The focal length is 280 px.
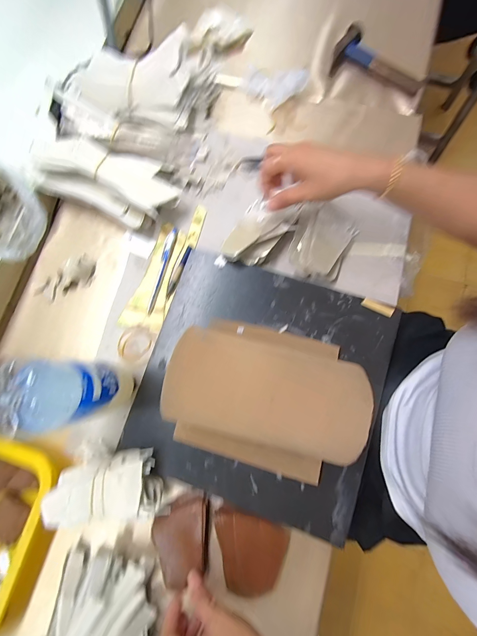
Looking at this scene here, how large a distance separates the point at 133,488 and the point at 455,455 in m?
0.321

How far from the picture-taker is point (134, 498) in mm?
326

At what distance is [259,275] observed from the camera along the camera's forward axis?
0.402m

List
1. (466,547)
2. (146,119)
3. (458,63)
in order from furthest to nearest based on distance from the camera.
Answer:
(458,63) → (146,119) → (466,547)

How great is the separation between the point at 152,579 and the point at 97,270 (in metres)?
0.424

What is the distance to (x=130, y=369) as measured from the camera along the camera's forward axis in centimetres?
39.5

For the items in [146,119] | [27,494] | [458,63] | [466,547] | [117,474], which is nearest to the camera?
[466,547]

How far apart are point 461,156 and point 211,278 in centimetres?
153.4

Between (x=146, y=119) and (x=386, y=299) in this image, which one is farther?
(x=146, y=119)

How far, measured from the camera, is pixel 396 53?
0.861m

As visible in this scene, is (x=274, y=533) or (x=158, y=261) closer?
(x=274, y=533)

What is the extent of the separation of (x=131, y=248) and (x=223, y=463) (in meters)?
0.336

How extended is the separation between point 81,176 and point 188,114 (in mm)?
192

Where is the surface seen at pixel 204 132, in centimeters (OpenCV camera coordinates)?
(-5.6, -30.3, 46.5)

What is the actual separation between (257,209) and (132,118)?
10.10 inches

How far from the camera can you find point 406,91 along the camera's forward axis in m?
0.470

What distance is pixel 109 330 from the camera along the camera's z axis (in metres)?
0.412

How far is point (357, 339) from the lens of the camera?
37.8 cm

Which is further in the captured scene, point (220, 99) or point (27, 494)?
point (220, 99)

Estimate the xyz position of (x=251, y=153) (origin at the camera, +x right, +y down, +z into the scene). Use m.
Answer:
(0.022, -0.273, 0.471)

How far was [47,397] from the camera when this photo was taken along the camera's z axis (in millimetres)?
233

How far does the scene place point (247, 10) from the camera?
1.927ft

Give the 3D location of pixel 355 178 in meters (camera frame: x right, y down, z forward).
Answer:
(0.131, -0.156, 0.319)
